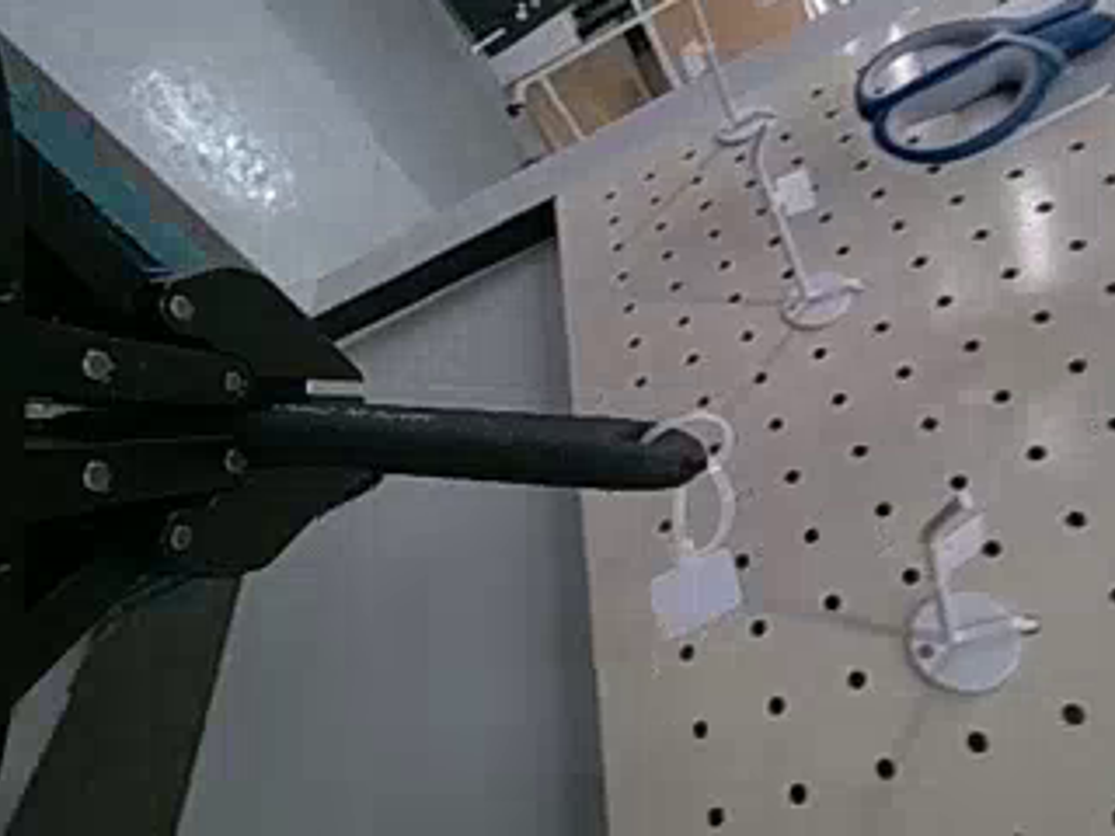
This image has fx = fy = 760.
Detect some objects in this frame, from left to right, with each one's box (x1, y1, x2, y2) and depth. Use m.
- white plastic hook stand: [690, 0, 864, 331], 0.357 m
- white plastic hook stand: [906, 491, 1038, 693], 0.243 m

